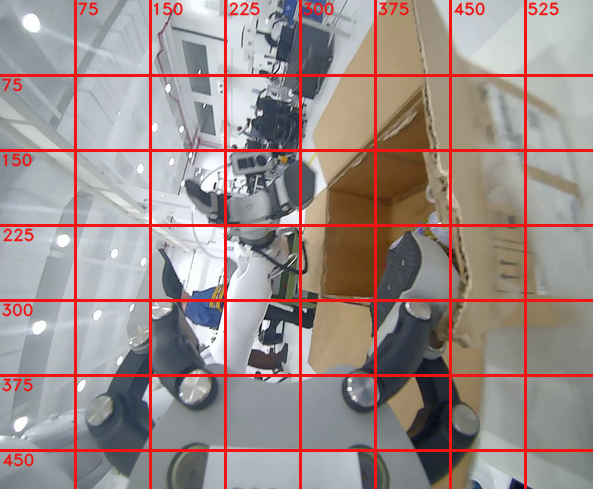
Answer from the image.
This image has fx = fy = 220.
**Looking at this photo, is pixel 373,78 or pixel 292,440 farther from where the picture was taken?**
Pixel 373,78

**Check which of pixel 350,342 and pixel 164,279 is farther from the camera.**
Pixel 350,342

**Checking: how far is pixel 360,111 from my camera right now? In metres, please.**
0.313 m

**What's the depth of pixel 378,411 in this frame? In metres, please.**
0.052 m

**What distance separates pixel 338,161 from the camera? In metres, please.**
0.398 m

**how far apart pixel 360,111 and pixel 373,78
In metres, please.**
0.045 m

